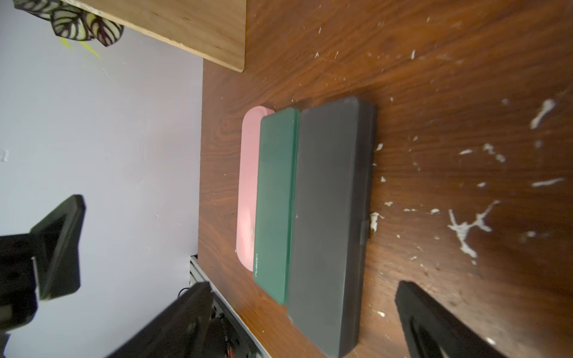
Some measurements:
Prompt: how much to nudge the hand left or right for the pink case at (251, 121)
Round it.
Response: For the pink case at (251, 121): 7 centimetres to the left.

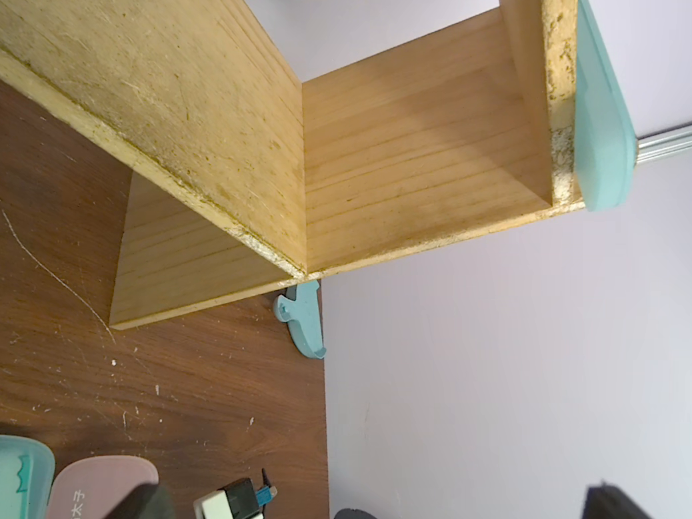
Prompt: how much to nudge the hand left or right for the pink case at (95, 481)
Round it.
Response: For the pink case at (95, 481): 25 centimetres to the left.

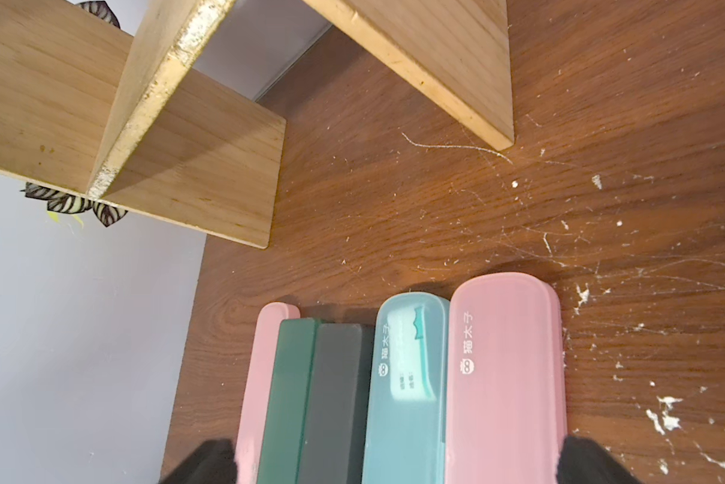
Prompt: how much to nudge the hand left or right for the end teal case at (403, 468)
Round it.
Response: For the end teal case at (403, 468): 1 centimetre to the right.

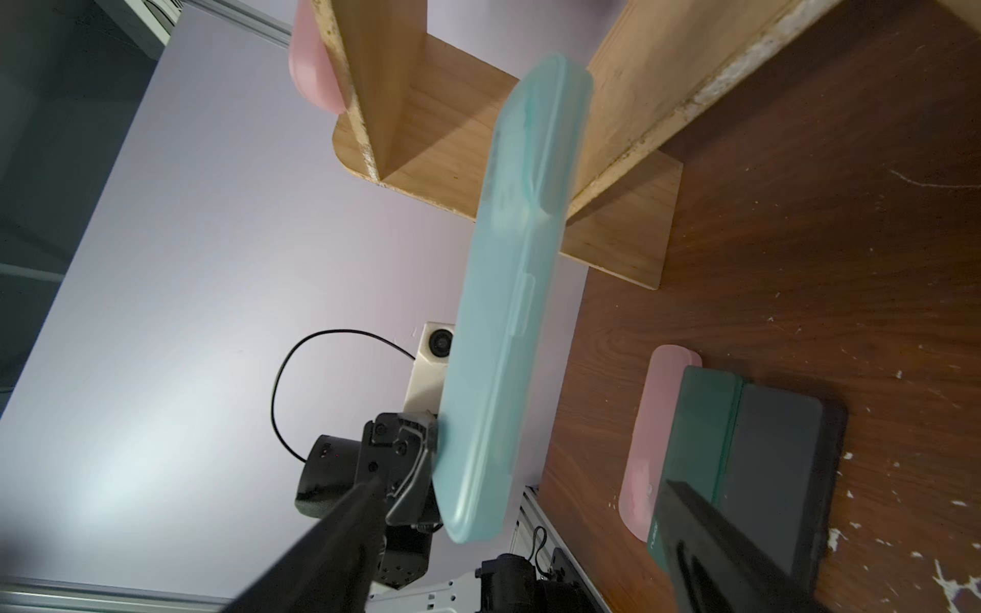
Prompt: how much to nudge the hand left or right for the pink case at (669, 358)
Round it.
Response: For the pink case at (669, 358): 20 centimetres to the right.

